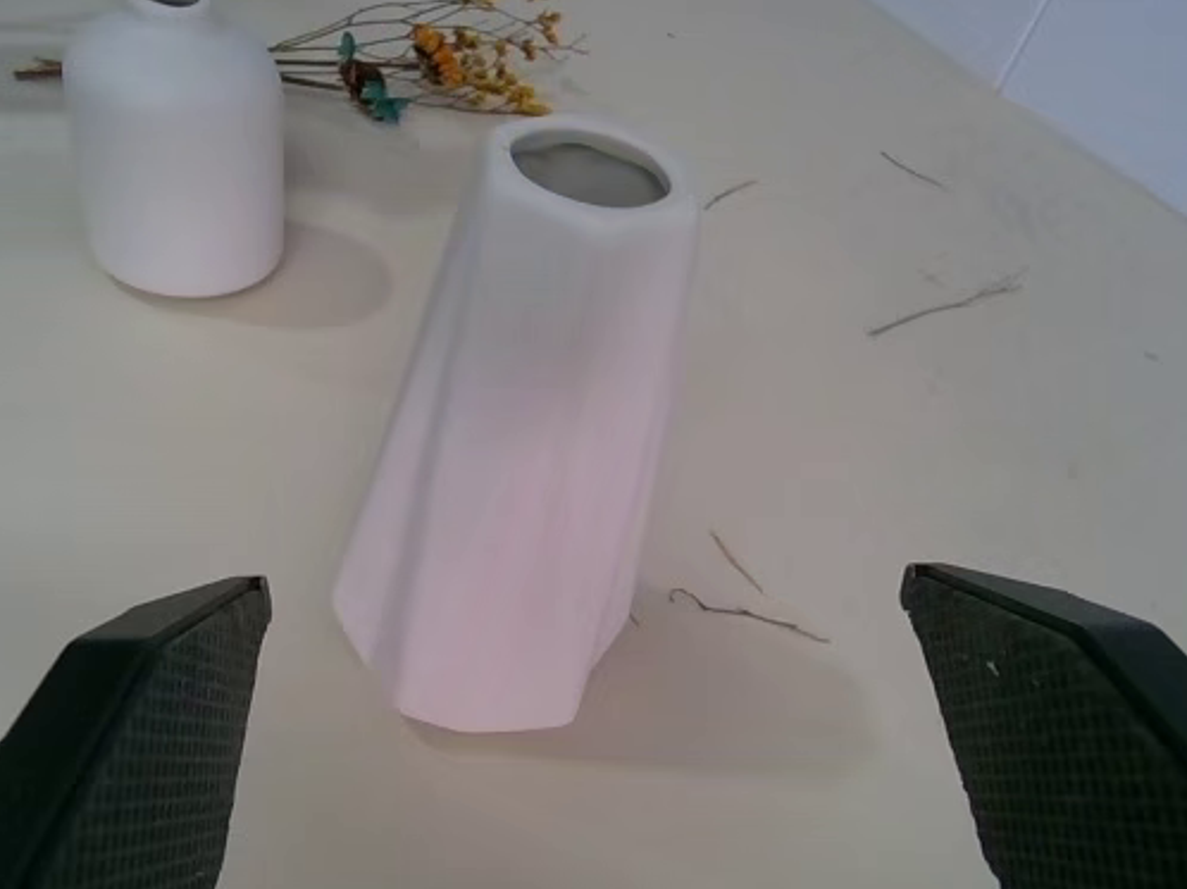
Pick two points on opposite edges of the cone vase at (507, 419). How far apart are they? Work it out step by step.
Physical span ≈ 6.0 cm
Edge pixels: (404, 386), (656, 468)
Apparent span = √((656 - 404)² + (468 - 386)²) = 265 px
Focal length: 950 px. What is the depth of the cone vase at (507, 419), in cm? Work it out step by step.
Depth = focal length × physical span / apparent span = 950 × 6.0 / 265 = 21.5 cm
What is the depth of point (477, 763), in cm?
24.8
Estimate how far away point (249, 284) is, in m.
0.359
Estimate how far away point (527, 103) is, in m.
0.500
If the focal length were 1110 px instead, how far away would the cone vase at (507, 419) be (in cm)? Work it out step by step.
Depth = focal length × physical span / apparent span = 1110 × 6.0 / 265 = 25.1 cm
